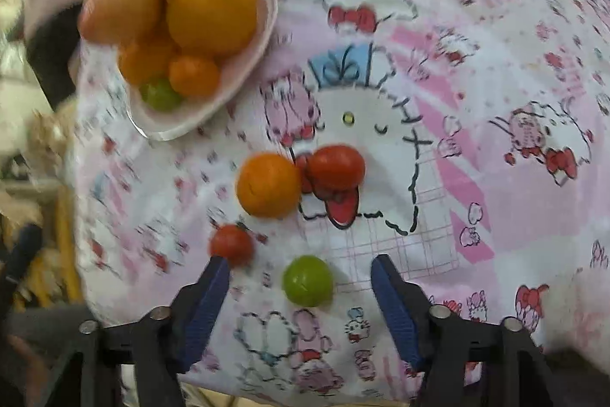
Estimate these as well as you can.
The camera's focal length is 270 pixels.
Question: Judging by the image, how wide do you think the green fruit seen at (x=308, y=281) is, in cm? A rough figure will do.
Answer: approximately 3 centimeters

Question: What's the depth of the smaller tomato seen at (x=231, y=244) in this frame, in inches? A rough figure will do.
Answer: approximately 7 inches

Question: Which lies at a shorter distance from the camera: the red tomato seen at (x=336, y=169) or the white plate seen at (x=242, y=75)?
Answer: the red tomato

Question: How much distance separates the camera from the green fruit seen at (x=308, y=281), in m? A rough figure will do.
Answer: approximately 0.15 meters

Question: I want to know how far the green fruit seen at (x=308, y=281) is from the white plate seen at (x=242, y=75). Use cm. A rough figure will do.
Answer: approximately 15 centimeters

